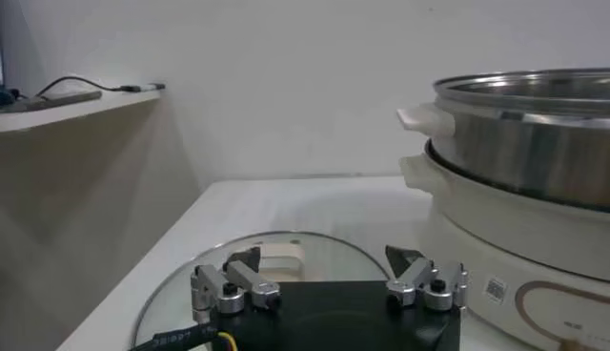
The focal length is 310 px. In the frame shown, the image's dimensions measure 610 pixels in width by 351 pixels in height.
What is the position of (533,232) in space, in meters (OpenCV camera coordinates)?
(0.177, 0.042, 0.243)

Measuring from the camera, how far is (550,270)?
245mm

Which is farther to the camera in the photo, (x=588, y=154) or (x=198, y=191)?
(x=198, y=191)

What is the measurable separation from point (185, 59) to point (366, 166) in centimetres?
44.7

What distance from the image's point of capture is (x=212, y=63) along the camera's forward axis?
2.119 feet

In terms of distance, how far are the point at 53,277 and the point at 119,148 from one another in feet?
1.59

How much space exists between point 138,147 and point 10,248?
529 millimetres

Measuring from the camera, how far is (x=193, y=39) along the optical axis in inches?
24.91

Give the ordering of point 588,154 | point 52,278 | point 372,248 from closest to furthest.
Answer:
point 588,154 → point 372,248 → point 52,278

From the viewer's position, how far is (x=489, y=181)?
26.1cm

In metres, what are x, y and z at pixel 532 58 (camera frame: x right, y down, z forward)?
(0.425, -0.226, 0.586)

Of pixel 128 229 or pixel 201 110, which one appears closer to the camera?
pixel 201 110

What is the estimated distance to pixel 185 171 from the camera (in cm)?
73.7

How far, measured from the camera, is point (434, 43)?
1.948 feet

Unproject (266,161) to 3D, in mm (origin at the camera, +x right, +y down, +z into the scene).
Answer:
(-95, -38, 713)

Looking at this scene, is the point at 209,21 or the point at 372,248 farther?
the point at 209,21

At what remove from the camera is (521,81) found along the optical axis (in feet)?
1.34

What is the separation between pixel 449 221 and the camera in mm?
324

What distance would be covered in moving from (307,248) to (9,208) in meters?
0.86

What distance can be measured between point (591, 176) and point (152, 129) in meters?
0.75

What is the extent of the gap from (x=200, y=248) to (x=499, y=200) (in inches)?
15.46

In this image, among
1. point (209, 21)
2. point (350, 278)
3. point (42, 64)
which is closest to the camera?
point (350, 278)

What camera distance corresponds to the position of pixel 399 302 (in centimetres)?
15.7
